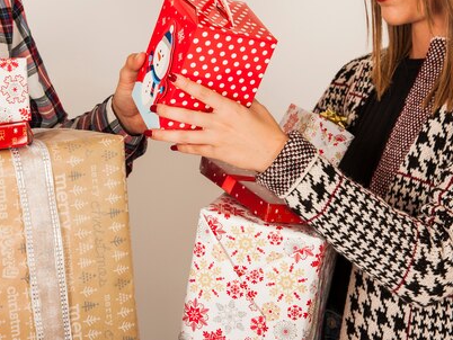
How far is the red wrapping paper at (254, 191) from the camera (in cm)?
135.7
